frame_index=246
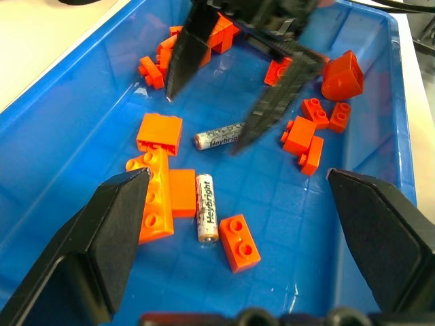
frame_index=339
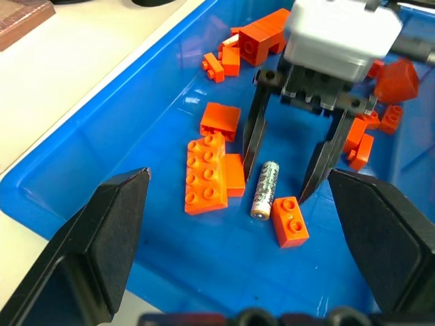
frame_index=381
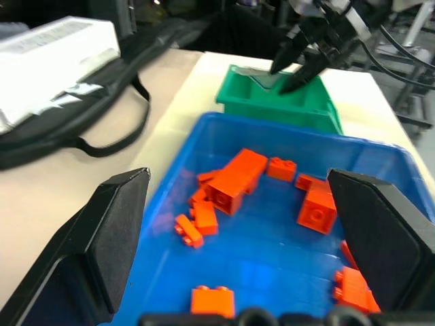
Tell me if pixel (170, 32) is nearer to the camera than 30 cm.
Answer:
No.
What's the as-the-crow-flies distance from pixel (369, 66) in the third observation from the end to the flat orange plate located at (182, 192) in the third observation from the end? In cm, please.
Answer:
About 21.4 cm.
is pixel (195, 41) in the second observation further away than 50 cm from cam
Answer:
No.
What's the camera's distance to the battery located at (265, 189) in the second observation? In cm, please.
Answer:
Looks like 18.3 cm.
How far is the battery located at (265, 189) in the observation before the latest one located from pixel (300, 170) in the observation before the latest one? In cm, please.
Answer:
~4.2 cm
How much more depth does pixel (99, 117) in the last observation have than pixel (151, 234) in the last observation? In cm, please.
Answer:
16.3 cm behind.
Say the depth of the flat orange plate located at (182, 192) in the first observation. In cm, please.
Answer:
17.2 cm or so.
